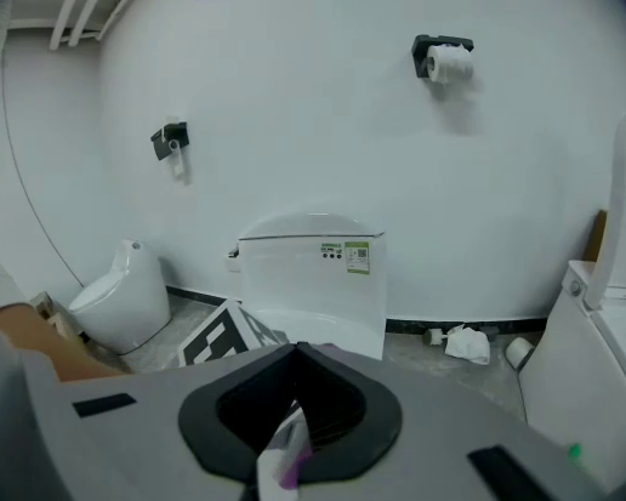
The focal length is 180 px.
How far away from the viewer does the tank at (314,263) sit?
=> Approximately 41.5 cm.
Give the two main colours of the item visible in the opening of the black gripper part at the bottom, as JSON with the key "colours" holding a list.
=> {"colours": ["white", "purple"]}
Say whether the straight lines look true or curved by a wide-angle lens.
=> Curved by a wide-angle lens
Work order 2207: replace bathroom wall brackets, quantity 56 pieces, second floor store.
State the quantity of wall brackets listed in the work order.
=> 56 pieces
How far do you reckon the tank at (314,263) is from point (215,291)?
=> Approximately 94.8 cm.
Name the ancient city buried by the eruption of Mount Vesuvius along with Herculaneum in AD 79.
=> Pompeii
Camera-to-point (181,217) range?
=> Approximately 88.7 cm.
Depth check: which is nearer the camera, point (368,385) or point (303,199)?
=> Point (368,385).
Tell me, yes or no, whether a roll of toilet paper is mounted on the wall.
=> Yes
